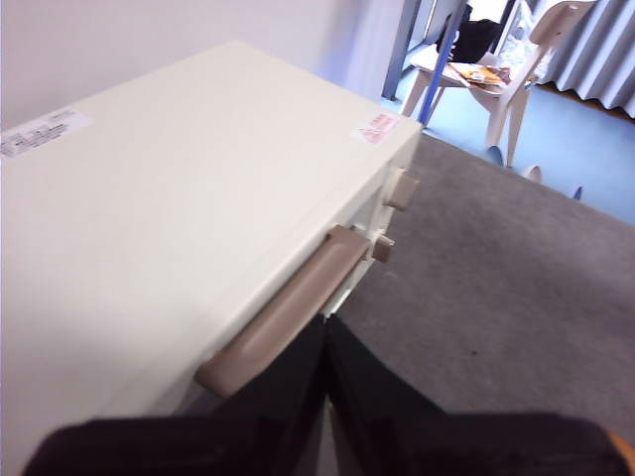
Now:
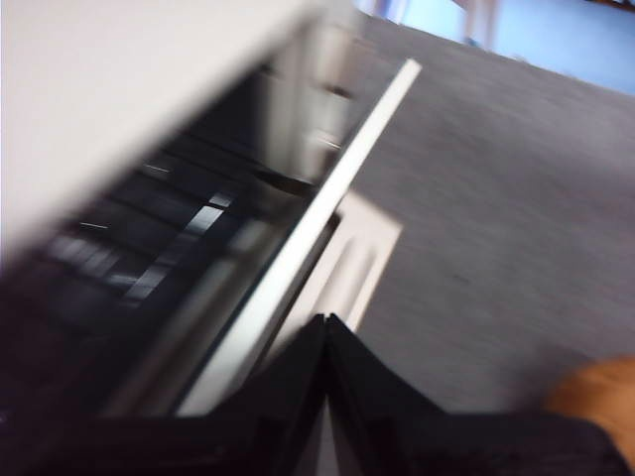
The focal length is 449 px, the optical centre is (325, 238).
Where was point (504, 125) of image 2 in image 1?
[515, 232]
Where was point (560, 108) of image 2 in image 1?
[562, 224]
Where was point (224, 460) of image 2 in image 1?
on the gripper
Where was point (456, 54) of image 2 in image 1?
[479, 168]
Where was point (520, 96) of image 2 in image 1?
[530, 210]
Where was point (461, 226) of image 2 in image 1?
[476, 310]
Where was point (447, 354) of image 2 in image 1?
[458, 411]
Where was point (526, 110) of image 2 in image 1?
[534, 222]
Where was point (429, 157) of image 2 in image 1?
[452, 250]
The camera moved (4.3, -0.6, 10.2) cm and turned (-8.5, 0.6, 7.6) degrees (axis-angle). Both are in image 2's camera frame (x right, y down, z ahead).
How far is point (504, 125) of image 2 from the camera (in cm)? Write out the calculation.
Same point in image 1: (515, 232)
Lens distortion: small
Corrected for the turn = (515, 232) rotated by (8.5, -0.6, -7.6) degrees = (506, 140)
Parallax in y = 140 - 125 = 15 px
Pixels from centre = 140 - 238 = -98 px
Depth = (focal length * move down - pixels from centre * move ahead) / parallax = (449 * (-0.6) - (-98) * 10.2) / 15 = (-269.4 - (-999.6)) / 15 = 730.2 / 15 = 48.7 cm
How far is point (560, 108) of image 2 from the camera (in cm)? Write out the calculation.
Same point in image 1: (562, 224)
Lens distortion: small
Corrected for the turn = (562, 224) rotated by (8.5, -0.6, -7.6) degrees = (552, 125)
Parallax in y = 125 - 108 = 17 px
Pixels from centre = 125 - 238 = -113 px
Depth = (focal length * move down - pixels from centre * move ahead) / parallax = (449 * (-0.6) - (-113) * 10.2) / 17 = (-269.4 - (-1152.6)) / 17 = 883.2 / 17 = 52.0 cm
